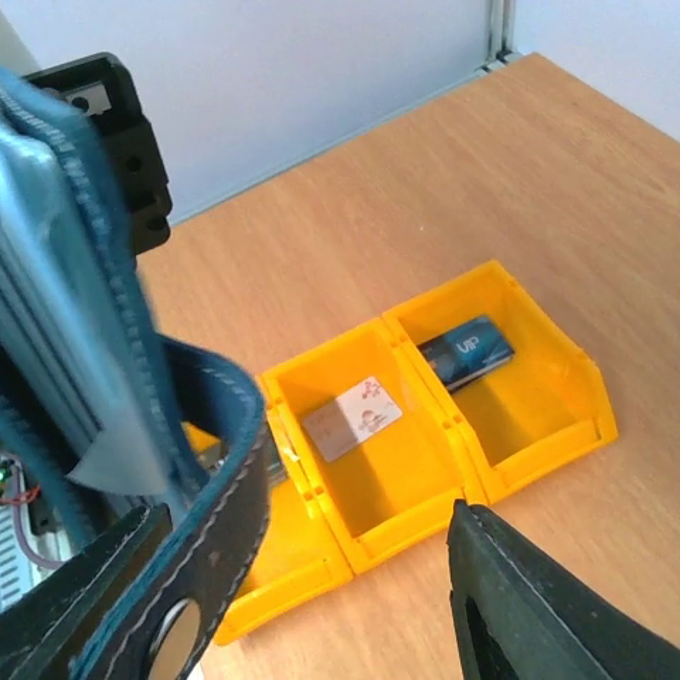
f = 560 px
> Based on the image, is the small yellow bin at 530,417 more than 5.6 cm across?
yep
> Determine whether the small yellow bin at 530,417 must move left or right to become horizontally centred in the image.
left
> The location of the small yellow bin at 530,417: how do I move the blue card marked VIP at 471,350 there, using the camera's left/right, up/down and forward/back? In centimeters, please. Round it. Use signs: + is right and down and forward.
4, 6, -4
